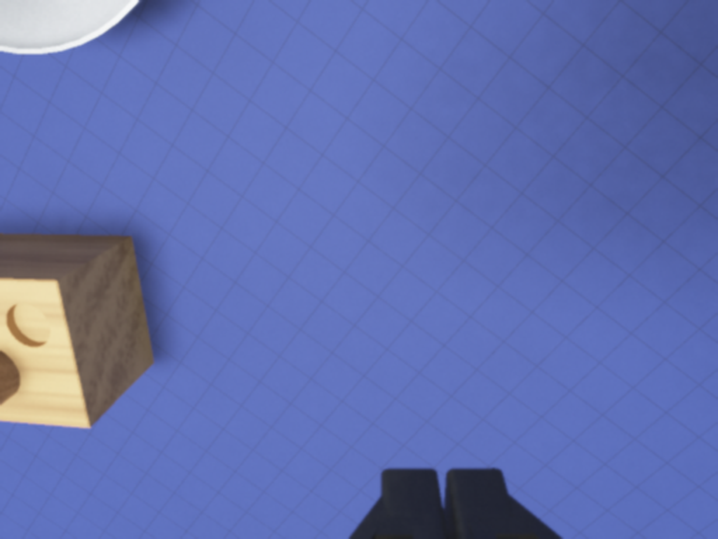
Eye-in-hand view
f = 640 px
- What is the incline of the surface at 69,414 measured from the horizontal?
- About 0°.
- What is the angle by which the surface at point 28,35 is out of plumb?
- About 27°.
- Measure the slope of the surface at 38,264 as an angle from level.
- About 90°.
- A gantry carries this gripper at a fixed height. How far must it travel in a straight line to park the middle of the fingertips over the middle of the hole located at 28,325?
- About 150 millimeters.
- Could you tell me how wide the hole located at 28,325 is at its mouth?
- About 17 millimeters.
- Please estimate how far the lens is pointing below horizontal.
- About 66°.
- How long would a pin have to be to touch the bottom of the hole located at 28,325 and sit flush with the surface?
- About 4 millimeters.
